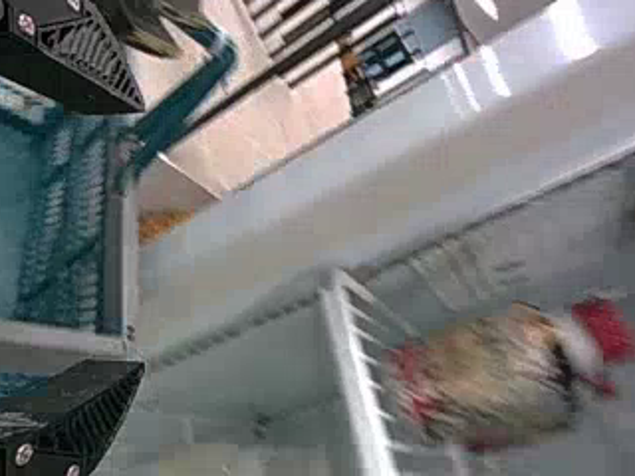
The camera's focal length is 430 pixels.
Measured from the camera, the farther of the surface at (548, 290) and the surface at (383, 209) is the surface at (548, 290).
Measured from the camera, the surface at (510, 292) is 40 cm away.
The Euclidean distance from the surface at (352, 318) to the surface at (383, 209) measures 7 cm.
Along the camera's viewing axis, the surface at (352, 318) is 27 cm out.
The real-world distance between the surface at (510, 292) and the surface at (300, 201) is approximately 25 cm.
